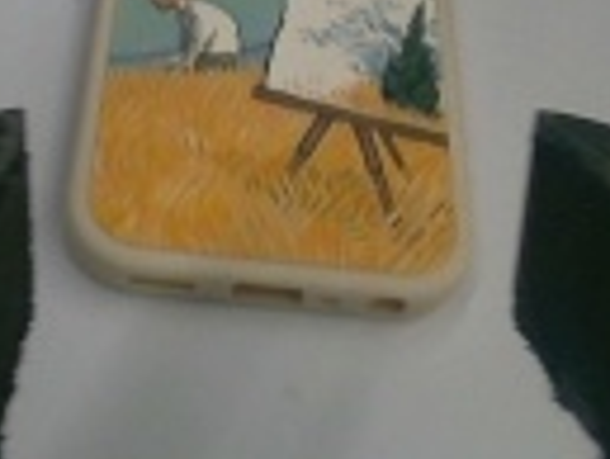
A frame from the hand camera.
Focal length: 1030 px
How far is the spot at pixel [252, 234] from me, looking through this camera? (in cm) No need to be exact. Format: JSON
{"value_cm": 20}

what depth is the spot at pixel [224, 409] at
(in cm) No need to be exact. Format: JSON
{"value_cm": 20}

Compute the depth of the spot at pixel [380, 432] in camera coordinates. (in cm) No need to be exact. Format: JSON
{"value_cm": 20}

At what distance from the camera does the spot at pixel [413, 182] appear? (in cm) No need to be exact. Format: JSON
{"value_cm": 21}

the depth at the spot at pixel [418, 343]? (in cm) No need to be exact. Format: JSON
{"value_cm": 21}

